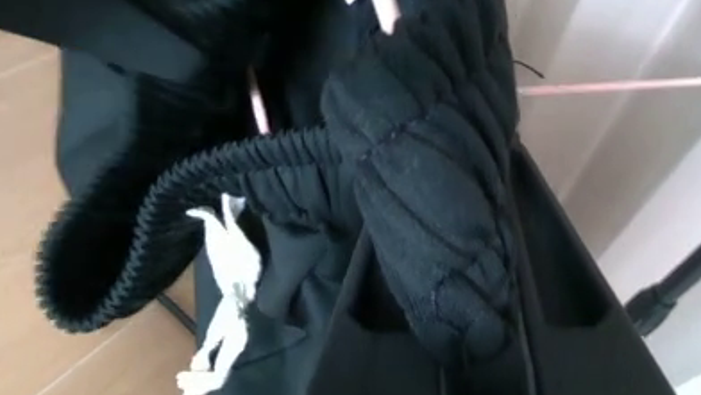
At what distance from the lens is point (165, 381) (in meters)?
1.262

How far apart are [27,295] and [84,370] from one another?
213 millimetres

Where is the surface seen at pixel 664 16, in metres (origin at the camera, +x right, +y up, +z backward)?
(0.359, 0.206, -0.616)

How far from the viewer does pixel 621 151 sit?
0.770m

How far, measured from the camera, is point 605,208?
2.778 ft

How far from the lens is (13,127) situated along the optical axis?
161.9 centimetres

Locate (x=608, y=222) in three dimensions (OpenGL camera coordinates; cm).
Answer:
(39.7, -3.9, -85.3)

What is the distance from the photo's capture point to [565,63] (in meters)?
0.731

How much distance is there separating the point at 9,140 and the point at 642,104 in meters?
1.541

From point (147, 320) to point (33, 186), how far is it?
48.6 cm

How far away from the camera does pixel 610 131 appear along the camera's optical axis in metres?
0.770

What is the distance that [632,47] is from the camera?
0.669m

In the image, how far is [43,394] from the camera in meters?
1.223

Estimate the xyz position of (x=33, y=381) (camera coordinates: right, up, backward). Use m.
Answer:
(-0.632, -0.368, -1.233)

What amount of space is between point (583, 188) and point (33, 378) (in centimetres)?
112.9

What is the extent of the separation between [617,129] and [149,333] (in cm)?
105.7

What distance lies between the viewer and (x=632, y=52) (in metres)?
0.673

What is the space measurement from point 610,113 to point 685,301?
0.344 metres
